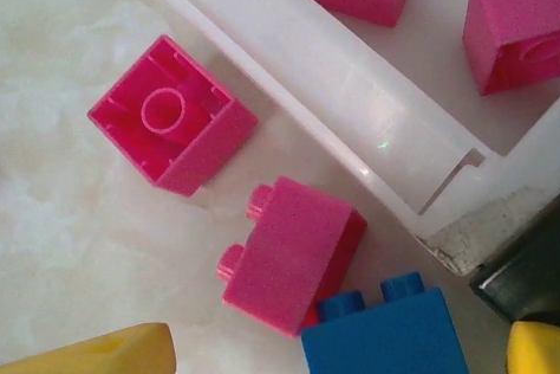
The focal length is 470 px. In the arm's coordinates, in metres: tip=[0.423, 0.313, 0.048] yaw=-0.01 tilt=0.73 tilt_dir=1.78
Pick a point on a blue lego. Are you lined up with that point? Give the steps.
Blue lego: at (392, 373)
Where the gripper would land if lowered vertically: (345, 344)
Offset right in the image ≈ 0.009 m
Offset up in the image ≈ -0.005 m
Image right, in the arm's axes = (cos(yaw), sin(yaw)) = (cos(-0.01), sin(-0.01)) = (1.000, -0.010)
Image up, in the arm's axes = (-sin(yaw), cos(yaw)) = (0.010, 1.000)
Move = offset right · image right + offset up · image up = 0.009 · (1.000, -0.010) + (-0.005) · (0.010, 1.000) = (0.009, -0.005) m
New position = tip + move = (0.423, 0.313) + (0.009, -0.005) = (0.432, 0.308) m
Length of the move = √(0.009² + (-0.005)²) = 0.010 m
Lined up (within 0.02 m)? 0.010 < 0.02, so yes
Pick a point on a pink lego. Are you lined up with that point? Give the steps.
Pink lego: at (292, 255)
Where the gripper would land if lowered vertically: (345, 344)
Offset right in the image ≈ -0.012 m
Offset up in the image ≈ 0.019 m
Image right, in the arm's axes = (cos(yaw), sin(yaw)) = (cos(-0.01), sin(-0.01)) = (1.000, -0.010)
Image up, in the arm's axes = (-sin(yaw), cos(yaw)) = (0.010, 1.000)
Move = offset right · image right + offset up · image up = -0.012 · (1.000, -0.010) + 0.019 · (0.010, 1.000) = (-0.012, 0.019) m
New position = tip + move = (0.423, 0.313) + (-0.012, 0.019) = (0.411, 0.332) m
Length of the move = √((-0.012)² + 0.019²) = 0.022 m
Lined up (within 0.02 m)? 0.022 ≥ 0.02, so no
